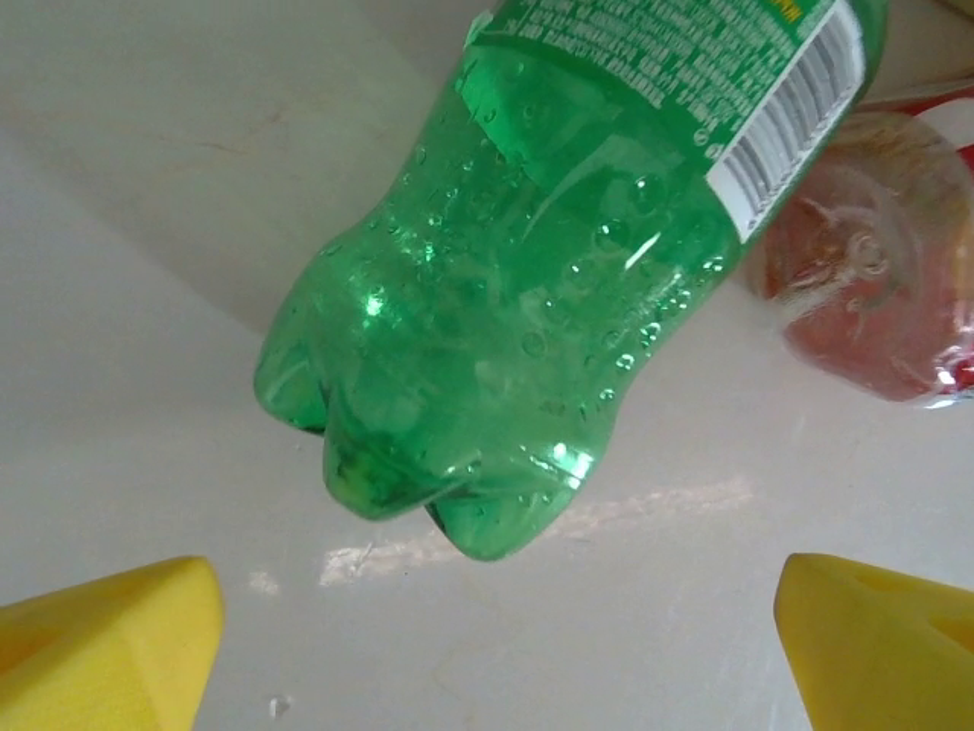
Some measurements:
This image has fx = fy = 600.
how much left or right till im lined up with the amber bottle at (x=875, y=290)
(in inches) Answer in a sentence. The side offset from the fingertips to the amber bottle at (x=875, y=290) works out to 2.9 inches right.
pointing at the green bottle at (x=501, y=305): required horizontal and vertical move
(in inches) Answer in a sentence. For a straight-on approach to the green bottle at (x=501, y=305), shift the end effector 0.0 inches right and 1.7 inches up.
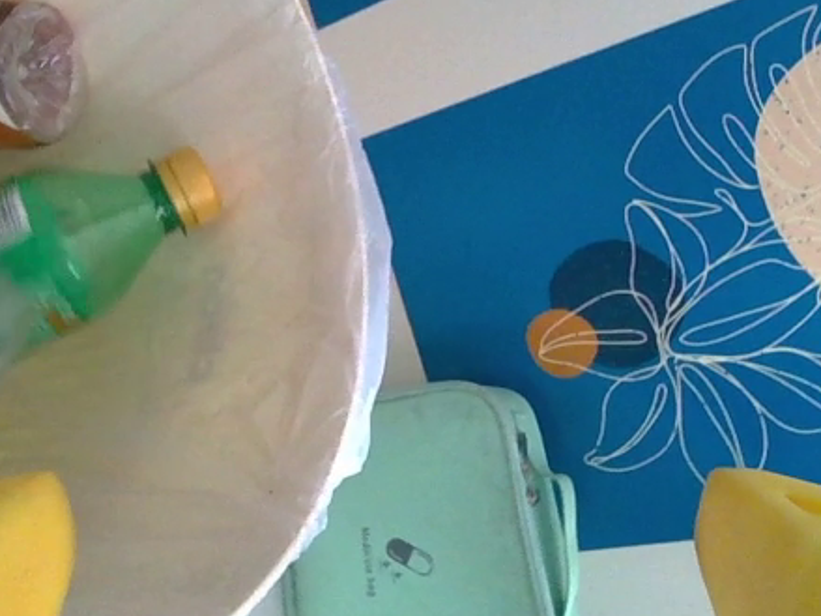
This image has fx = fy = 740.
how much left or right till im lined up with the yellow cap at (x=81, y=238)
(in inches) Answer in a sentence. The side offset from the fingertips to the yellow cap at (x=81, y=238) works out to 4.1 inches left.
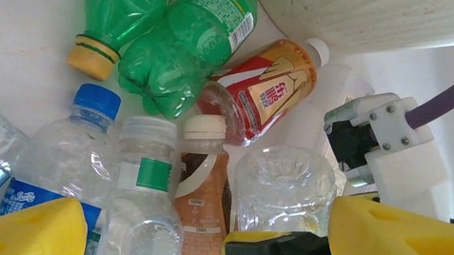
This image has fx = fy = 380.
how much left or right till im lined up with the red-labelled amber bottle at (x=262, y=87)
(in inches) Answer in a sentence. The side offset from the fingertips to the red-labelled amber bottle at (x=262, y=87) works out to 1.7 inches right.
